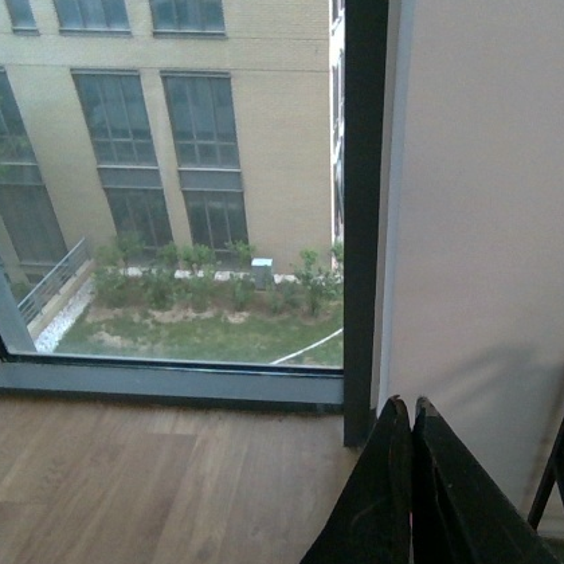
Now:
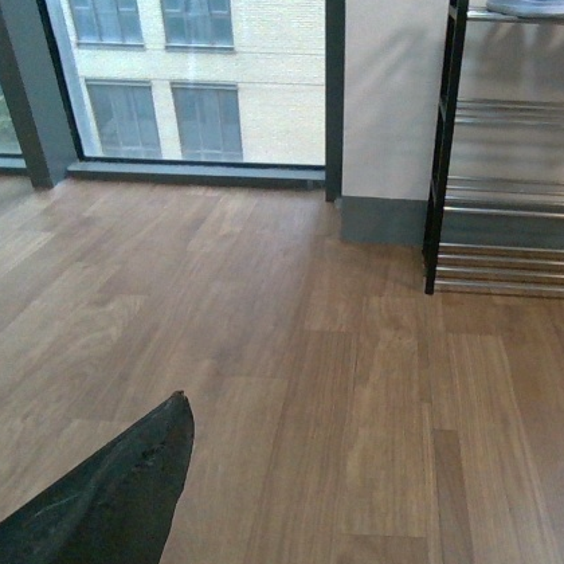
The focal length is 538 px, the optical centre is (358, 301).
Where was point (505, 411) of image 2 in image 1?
hidden
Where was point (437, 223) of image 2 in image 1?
hidden
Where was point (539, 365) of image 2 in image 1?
hidden
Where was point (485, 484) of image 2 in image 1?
hidden
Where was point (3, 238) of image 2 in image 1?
out of view
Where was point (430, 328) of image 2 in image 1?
hidden
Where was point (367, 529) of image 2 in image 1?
out of view
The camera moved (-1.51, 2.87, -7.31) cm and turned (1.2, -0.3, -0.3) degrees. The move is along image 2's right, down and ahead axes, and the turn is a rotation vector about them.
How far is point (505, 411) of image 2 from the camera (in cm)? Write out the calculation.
Match in image 1: hidden, so can't triangulate
Estimated depth ≈ 82.5 cm
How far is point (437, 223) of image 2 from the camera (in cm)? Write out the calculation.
Match in image 1: hidden, so can't triangulate
Estimated depth ≈ 106.4 cm
